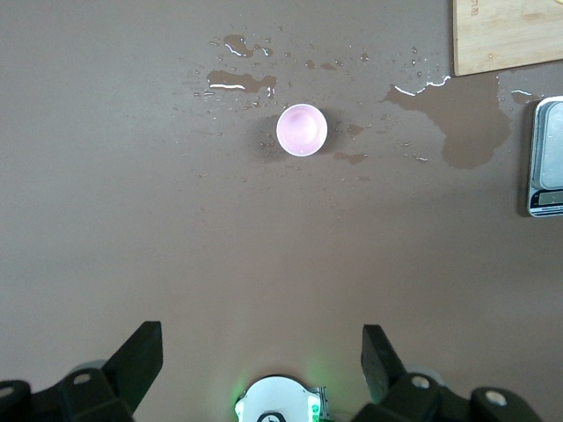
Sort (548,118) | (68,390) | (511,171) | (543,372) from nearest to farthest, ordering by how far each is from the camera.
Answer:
(68,390)
(548,118)
(511,171)
(543,372)

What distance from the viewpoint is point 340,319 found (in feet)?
2.275

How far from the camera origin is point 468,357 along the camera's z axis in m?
0.710

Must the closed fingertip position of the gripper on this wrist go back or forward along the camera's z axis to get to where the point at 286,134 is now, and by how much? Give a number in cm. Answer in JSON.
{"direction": "forward", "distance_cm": 35.7}

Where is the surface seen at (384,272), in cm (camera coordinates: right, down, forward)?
(19.6, 11.4, 66.3)

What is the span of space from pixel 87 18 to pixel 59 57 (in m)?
0.082

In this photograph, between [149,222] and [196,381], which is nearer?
[149,222]

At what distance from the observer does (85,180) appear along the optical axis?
62.8 centimetres

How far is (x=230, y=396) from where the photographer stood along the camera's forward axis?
753mm

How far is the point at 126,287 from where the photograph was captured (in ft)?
2.252

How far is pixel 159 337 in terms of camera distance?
14.9cm

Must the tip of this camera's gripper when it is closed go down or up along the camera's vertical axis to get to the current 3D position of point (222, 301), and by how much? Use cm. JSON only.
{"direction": "down", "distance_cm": 11.4}

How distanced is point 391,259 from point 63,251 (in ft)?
2.104

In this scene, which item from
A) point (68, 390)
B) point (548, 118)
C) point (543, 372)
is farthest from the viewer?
point (543, 372)

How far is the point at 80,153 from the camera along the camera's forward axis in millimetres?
615

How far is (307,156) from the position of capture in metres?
0.607

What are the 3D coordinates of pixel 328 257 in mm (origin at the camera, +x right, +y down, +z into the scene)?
(85, 82, 657)

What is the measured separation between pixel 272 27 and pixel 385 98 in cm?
22.0

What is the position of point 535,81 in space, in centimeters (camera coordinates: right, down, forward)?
(41.6, -22.1, 56.1)

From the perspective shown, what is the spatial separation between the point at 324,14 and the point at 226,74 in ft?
0.605

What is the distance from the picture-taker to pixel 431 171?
1.992ft

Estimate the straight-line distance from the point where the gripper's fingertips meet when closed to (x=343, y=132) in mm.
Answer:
489

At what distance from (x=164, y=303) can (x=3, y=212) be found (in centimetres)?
35.1

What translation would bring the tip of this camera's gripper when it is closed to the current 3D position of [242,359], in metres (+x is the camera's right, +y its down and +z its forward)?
(-0.079, 0.246, 0.561)

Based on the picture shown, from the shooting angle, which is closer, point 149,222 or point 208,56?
point 208,56

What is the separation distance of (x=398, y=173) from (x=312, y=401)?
510 millimetres
